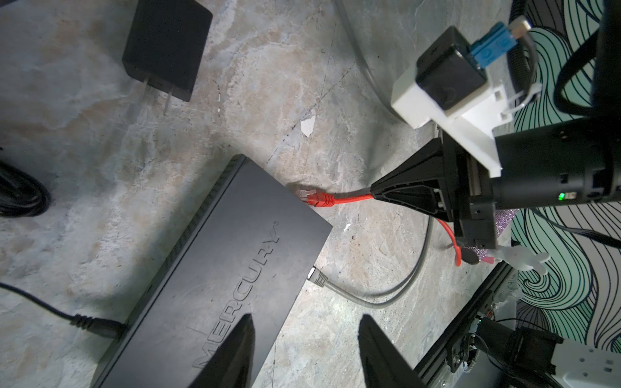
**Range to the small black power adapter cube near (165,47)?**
Maybe 12.3 cm.

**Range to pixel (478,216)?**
Maybe 16.3 cm.

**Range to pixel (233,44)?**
Maybe 16.4 cm.

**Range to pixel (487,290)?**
Maybe 50.2 cm.

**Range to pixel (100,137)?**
Maybe 13.1 cm.

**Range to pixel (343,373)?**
Maybe 27.0 cm.

